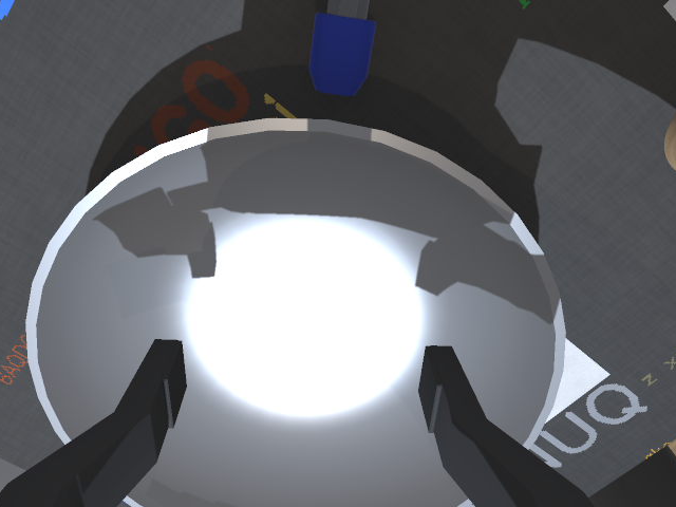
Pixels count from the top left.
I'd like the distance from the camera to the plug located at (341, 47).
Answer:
151 millimeters.
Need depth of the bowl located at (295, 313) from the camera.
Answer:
200 millimeters.
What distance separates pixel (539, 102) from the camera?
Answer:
172 millimeters.
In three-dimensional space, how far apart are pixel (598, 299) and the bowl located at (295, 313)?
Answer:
119 millimeters.
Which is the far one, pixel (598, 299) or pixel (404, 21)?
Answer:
Pixel (598, 299).
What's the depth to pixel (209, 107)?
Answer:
169 millimeters.
